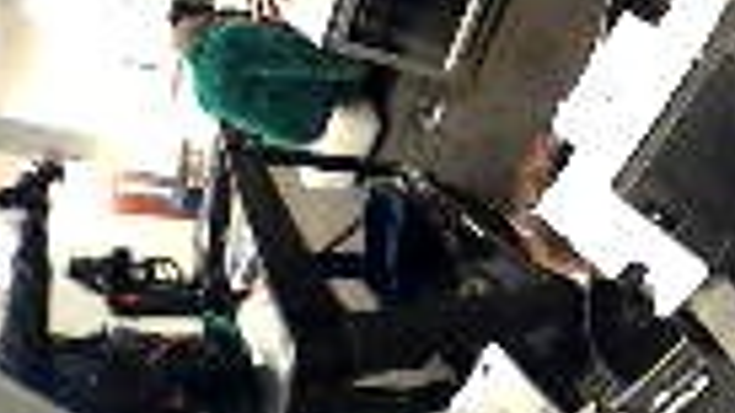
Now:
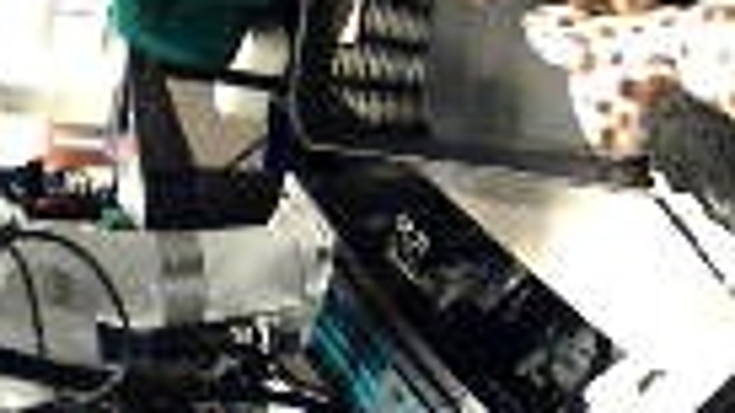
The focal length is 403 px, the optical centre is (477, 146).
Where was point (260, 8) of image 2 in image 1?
[350, 85]
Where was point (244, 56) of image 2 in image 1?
[332, 134]
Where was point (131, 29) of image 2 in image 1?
[213, 98]
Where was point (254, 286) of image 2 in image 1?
out of view
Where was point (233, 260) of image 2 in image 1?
out of view
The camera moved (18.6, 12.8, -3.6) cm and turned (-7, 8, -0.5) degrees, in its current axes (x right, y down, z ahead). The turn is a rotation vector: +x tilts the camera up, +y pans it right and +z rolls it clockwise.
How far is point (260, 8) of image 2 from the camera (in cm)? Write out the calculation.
Same point in image 1: (350, 85)
Lens distortion: too large to triangulate
Depth ≈ 183.2 cm
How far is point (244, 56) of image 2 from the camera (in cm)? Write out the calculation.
Same point in image 1: (332, 134)
Lens distortion: too large to triangulate
Depth ≈ 182.6 cm
